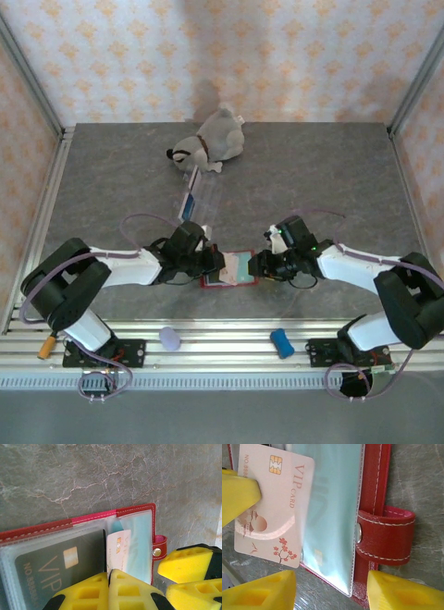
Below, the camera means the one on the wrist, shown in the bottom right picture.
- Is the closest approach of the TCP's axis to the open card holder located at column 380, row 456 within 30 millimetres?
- No
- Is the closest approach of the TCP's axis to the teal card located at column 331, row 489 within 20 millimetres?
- No
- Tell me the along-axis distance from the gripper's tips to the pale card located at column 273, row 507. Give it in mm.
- Around 49 millimetres
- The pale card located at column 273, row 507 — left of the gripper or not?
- Yes
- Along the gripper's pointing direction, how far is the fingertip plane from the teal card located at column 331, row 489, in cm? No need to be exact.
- Around 3 centimetres
